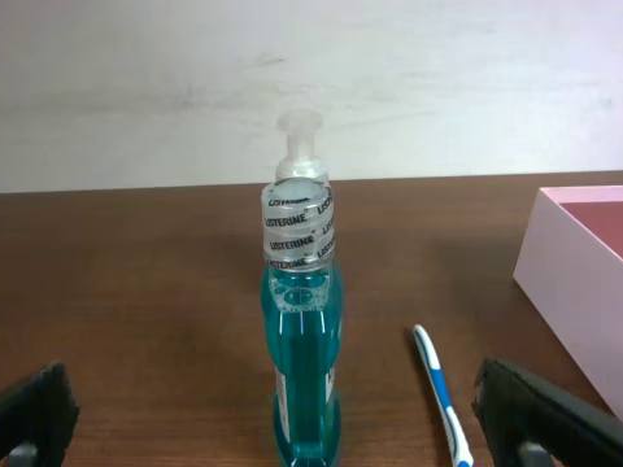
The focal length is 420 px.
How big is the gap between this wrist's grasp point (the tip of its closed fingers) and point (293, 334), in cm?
8.2

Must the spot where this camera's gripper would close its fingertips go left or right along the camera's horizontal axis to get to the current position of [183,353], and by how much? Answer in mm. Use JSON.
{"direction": "left", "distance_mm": 94}

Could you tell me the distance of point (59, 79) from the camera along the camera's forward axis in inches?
21.35

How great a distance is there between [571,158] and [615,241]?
281mm

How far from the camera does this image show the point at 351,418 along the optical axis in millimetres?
281

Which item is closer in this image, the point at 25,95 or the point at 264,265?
the point at 264,265

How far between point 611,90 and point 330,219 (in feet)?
1.927

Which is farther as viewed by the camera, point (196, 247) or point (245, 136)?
point (245, 136)

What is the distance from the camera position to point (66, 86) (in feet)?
1.793

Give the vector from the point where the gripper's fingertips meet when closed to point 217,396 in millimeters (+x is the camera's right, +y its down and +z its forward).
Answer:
(-59, 82, 200)

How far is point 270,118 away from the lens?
58.4 centimetres

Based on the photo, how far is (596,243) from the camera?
11.64 inches

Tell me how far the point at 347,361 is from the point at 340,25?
413 mm

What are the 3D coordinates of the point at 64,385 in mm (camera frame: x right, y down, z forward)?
(-54, 33, 88)

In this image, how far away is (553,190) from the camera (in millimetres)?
367

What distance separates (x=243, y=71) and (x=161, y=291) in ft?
1.030

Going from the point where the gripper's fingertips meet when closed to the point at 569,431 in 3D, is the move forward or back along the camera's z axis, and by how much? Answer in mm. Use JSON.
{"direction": "back", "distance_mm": 24}

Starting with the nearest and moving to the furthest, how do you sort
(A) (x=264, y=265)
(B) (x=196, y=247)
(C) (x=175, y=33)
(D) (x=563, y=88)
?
(A) (x=264, y=265) < (B) (x=196, y=247) < (C) (x=175, y=33) < (D) (x=563, y=88)

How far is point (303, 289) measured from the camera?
176 millimetres

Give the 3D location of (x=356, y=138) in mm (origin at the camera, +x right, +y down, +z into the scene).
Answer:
(62, -135, 603)

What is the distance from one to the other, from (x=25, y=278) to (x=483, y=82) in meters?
0.600

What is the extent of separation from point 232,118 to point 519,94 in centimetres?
38.7

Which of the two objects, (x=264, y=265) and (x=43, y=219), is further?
(x=43, y=219)

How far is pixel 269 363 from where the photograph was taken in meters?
0.320

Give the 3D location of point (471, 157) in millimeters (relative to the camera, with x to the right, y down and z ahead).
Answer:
(229, -109, 623)

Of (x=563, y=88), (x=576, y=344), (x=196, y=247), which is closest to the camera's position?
(x=576, y=344)

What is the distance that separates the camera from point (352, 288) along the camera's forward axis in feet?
1.318
